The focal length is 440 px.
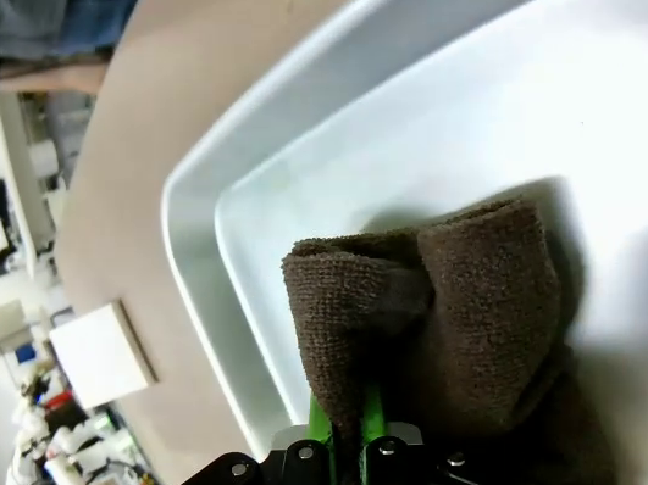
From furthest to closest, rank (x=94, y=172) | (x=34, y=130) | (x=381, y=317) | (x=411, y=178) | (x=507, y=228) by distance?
(x=34, y=130) → (x=94, y=172) → (x=411, y=178) → (x=381, y=317) → (x=507, y=228)

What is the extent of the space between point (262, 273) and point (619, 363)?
0.166 m

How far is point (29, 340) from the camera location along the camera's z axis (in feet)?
16.290

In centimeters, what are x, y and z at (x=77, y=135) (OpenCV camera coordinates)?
(-120.8, -53.8, 192.0)

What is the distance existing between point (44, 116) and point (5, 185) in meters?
2.876

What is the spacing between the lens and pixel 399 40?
0.367 ft

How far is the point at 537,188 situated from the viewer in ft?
0.361

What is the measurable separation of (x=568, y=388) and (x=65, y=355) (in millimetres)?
548

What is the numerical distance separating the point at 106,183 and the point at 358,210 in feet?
1.022

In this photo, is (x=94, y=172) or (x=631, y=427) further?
(x=94, y=172)

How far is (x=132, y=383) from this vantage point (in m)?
0.480

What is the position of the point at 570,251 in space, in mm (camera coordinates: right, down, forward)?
(66, 2, 106)

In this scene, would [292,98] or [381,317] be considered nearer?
[381,317]

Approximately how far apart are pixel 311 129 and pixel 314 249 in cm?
5.8

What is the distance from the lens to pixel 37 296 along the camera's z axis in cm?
510.4

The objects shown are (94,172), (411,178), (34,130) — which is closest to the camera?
(411,178)

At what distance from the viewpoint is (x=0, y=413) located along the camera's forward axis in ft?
14.910

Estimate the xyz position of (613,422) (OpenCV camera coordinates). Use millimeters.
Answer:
(89, 54, 108)

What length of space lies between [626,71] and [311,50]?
8.4 cm

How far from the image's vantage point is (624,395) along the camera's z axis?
10.4 cm

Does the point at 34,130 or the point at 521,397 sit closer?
the point at 521,397

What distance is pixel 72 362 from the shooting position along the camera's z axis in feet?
1.576

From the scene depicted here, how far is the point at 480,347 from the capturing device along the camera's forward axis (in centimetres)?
10.0
